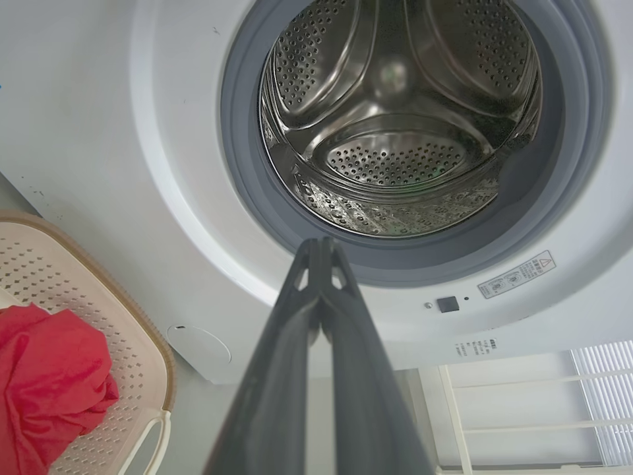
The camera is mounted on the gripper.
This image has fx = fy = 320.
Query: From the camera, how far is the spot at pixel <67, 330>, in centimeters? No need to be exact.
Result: I'd estimate 36 cm.
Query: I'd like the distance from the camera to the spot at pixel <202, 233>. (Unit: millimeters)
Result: The depth is 406 mm.
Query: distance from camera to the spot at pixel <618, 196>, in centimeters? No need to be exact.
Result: Maybe 28 cm.
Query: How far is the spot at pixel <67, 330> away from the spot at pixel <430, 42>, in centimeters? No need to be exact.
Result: About 68 cm, straight-line.
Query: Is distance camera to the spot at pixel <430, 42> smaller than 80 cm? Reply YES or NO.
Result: YES
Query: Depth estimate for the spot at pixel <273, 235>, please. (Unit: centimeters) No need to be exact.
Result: Roughly 40 cm.
